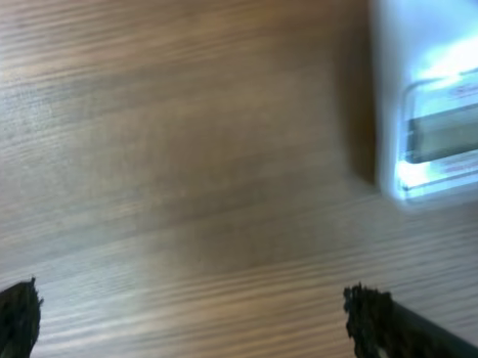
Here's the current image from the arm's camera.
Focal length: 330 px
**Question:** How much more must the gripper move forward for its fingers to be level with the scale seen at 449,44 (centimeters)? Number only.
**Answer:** 8.3

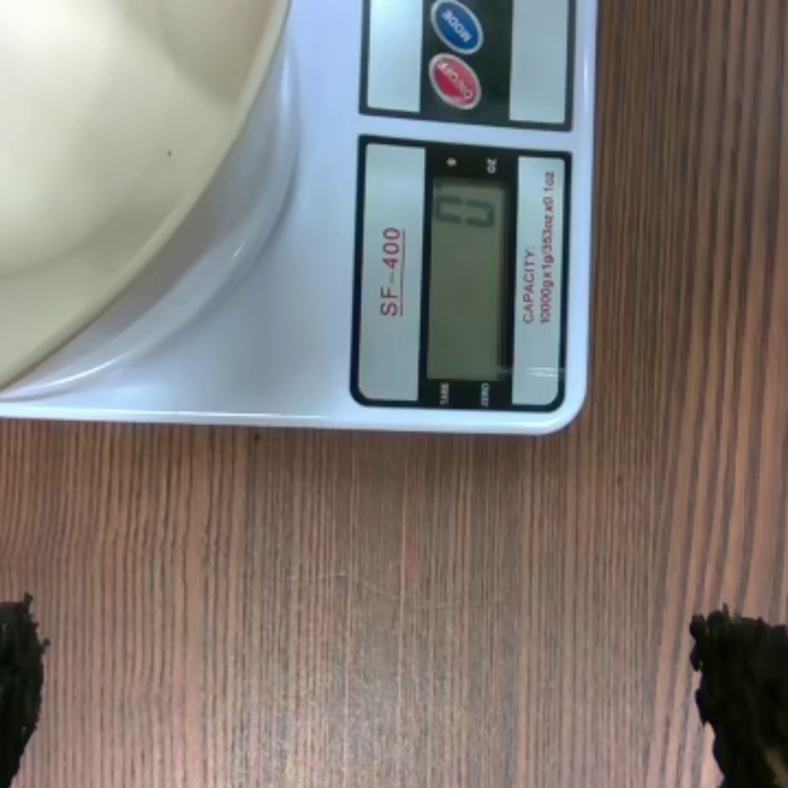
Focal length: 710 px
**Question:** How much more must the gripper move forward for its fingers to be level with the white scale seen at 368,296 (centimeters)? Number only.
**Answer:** 10.0

